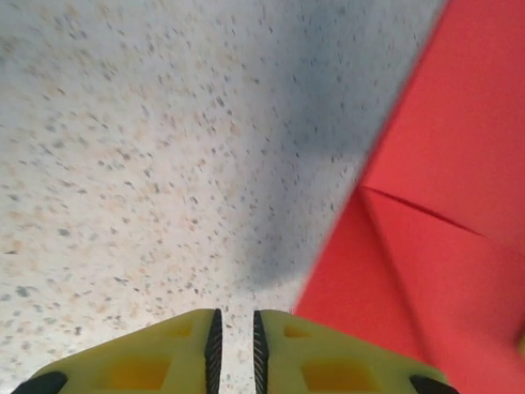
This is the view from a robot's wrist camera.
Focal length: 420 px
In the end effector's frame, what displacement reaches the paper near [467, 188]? right by 84 mm, up by 0 mm and forward by 67 mm
